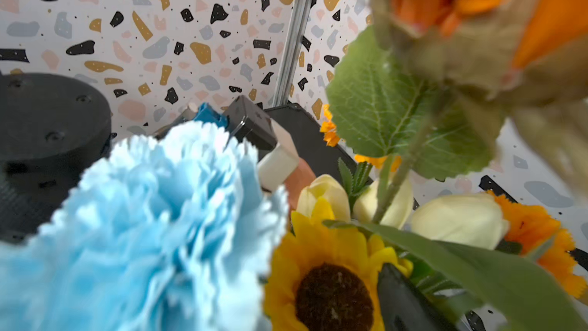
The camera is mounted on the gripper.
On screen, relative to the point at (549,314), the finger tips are higher.
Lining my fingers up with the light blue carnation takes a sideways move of 27 mm left.
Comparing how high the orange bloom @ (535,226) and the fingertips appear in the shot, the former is higher.
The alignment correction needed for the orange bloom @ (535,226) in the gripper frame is 184 mm right and 50 mm down.
